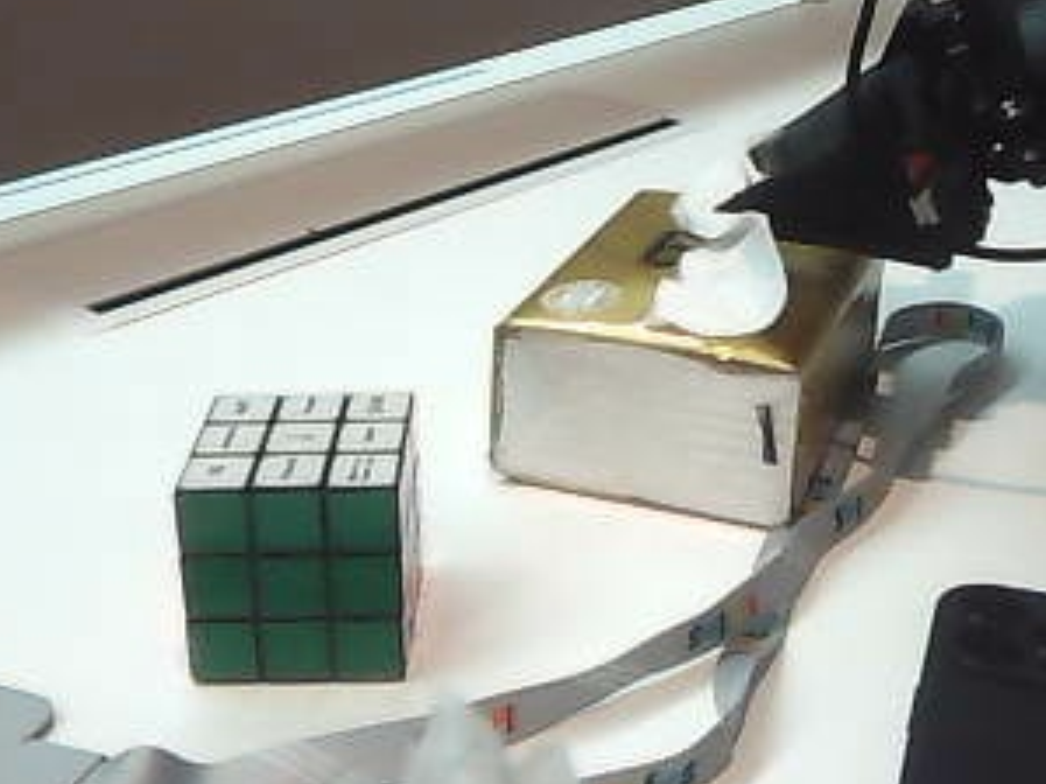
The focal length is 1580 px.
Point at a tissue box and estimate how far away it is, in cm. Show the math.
Location: (610, 404)
Edges: (504, 320), (858, 386)
Size in pixels = √((858 - 504)² + (386 - 320)²) = 360 px
True size ≈ 12.2 cm
Depth = focal length · true size / size in pixels = 1580 · 12.2 / 360 = 53.5 cm
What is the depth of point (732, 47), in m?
1.06
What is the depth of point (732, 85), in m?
0.97
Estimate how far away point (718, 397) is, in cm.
47.5
